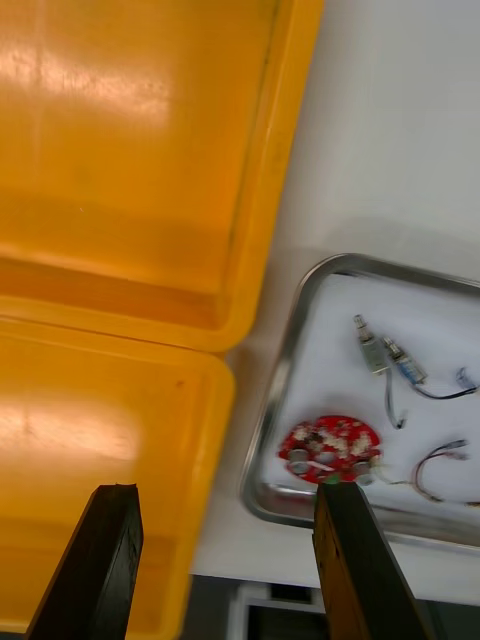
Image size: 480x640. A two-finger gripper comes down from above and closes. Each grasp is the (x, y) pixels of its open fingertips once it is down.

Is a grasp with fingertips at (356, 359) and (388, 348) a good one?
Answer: Yes

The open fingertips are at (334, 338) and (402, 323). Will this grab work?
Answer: No

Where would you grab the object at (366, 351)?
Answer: [[345, 365], [398, 336]]

